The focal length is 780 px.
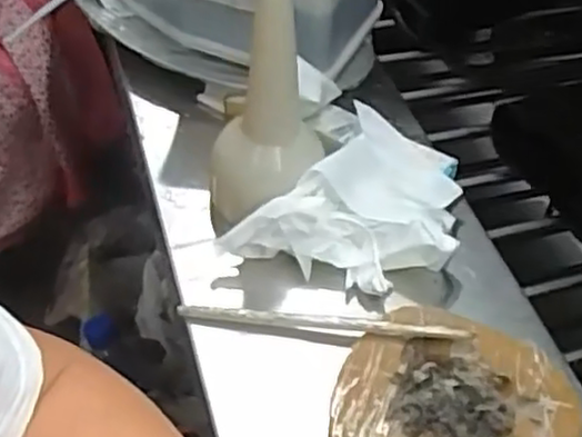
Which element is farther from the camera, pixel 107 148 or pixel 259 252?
pixel 107 148

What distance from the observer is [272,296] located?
58.7 cm

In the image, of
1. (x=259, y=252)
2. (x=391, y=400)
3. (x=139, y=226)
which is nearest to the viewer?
(x=391, y=400)

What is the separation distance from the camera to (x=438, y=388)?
1.607ft

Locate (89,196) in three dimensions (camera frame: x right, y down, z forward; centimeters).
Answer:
(-29.4, -3.3, 117.8)

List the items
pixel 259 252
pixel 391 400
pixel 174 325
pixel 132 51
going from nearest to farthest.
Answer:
pixel 391 400, pixel 259 252, pixel 132 51, pixel 174 325

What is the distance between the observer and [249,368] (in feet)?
3.129

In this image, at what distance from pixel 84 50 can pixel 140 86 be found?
38.4 cm

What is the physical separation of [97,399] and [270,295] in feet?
0.784

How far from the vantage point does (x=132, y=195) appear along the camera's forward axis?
1169 mm

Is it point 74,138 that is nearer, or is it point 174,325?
point 174,325

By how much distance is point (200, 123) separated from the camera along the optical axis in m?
0.697

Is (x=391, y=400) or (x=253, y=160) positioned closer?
(x=391, y=400)

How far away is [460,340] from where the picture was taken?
518mm

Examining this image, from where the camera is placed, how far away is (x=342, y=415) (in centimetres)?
48.6

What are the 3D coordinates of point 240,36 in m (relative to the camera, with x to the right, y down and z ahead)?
(-0.044, -0.162, 0.702)

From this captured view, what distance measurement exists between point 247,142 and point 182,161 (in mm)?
143

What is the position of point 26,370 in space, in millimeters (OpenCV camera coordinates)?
(-114, 66, 348)

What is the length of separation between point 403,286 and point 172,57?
11.71 inches

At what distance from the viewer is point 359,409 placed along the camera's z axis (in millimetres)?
488

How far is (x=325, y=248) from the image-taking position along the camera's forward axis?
21.97 inches

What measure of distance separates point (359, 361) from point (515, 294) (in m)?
0.140

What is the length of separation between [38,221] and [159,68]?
54.1cm
